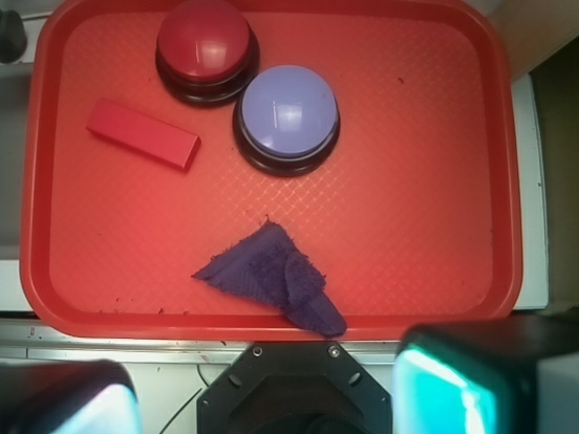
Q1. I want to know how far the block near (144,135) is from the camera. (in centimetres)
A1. 26.6 centimetres, roughly.

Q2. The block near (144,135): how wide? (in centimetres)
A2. I'd estimate 3.0 centimetres.

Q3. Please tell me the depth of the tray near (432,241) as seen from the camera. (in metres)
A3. Around 0.284 metres.

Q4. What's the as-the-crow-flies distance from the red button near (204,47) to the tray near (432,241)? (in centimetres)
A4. Straight line: 23.7 centimetres.

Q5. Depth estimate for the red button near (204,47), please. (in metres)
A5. Depth: 0.254 metres.

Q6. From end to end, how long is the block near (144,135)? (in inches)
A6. It measures roughly 3.5 inches.

